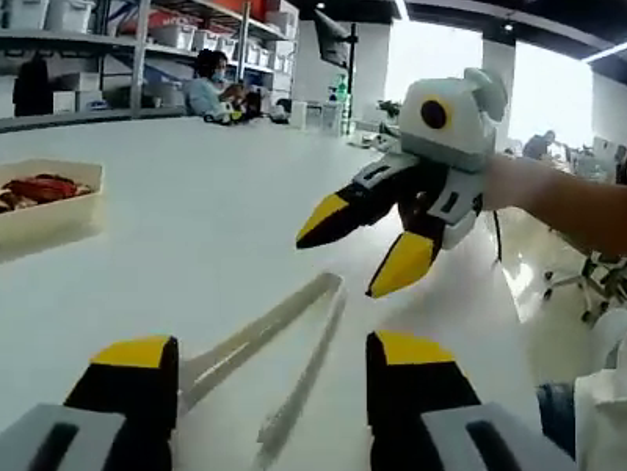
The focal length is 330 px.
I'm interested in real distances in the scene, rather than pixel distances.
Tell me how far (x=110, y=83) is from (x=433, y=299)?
2.95m

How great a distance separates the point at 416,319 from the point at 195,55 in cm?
297.3

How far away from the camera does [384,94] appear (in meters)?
4.89

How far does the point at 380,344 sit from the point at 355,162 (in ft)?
2.30

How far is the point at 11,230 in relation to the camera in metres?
0.18

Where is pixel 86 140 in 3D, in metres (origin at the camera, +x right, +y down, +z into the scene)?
(-0.543, -0.217, 0.638)

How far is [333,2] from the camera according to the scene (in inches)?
183.22

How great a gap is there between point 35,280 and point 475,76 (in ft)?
1.15

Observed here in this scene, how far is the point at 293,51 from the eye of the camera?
14.158 ft

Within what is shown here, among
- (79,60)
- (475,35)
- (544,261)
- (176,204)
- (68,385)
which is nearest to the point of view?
(68,385)

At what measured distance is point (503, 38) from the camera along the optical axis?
13.259 feet

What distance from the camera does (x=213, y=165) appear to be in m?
0.55

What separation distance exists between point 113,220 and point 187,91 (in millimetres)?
2206

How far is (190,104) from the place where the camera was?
83.11 inches

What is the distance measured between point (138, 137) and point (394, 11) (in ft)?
17.59

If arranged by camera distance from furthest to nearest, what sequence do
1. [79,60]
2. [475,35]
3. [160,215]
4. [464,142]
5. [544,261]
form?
[475,35] → [544,261] → [79,60] → [160,215] → [464,142]

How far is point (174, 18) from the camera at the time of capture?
2.58 meters

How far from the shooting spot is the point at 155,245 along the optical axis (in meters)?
0.25

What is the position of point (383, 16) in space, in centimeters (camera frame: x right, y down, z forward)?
(128.3, -353.4, 453.8)

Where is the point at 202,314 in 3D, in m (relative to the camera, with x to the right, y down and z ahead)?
(-0.064, 0.049, 0.187)

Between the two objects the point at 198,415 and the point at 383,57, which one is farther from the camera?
the point at 383,57

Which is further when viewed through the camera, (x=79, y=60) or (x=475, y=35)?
(x=475, y=35)
